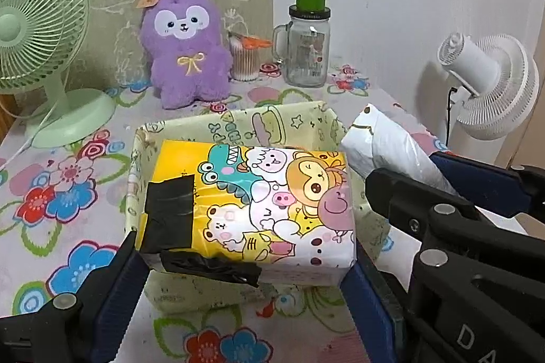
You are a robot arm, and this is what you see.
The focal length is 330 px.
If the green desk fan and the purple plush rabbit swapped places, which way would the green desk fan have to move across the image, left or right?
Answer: Right.
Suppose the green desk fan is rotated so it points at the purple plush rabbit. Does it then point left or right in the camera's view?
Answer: Right.
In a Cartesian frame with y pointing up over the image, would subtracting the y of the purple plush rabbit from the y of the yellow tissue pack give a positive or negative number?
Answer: Negative.
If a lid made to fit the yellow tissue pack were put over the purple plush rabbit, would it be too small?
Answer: Yes.
